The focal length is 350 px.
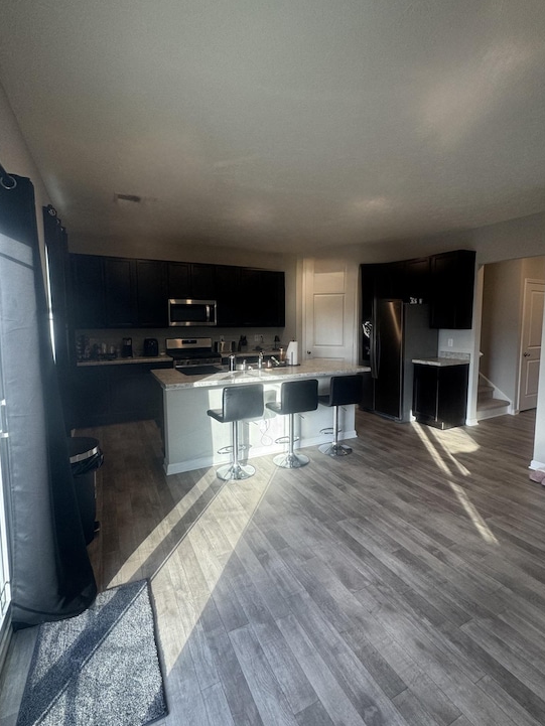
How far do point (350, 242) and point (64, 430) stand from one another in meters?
5.02

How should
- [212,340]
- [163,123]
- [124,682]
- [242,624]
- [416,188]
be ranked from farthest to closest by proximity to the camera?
[212,340] → [416,188] → [163,123] → [242,624] → [124,682]

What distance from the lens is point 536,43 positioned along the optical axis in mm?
1456

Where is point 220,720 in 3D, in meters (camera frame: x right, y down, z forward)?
(-0.19, 1.35, 1.38)

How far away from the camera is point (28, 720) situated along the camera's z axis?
141 cm

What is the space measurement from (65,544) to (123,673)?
675 mm

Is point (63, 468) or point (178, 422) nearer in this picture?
point (63, 468)

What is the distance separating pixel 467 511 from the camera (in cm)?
278

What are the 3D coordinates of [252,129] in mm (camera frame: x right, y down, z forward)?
(-126, -1503, 2213)

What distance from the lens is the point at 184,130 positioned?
7.34 feet

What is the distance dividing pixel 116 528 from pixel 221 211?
3257 mm

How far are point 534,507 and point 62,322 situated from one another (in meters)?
4.52

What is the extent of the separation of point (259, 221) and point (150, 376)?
274 centimetres

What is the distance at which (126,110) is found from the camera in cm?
203

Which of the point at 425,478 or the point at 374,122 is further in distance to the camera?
the point at 425,478

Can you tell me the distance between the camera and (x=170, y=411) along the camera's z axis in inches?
136

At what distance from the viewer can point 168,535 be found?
101 inches

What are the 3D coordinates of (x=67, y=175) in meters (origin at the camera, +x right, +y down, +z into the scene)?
(-1.74, -1.60, 3.00)

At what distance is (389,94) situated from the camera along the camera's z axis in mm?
1821

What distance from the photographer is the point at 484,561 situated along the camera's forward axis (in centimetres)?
220

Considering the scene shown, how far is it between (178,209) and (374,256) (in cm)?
361

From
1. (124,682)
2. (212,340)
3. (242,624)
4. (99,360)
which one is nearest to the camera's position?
(124,682)

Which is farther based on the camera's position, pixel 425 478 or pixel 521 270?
pixel 521 270
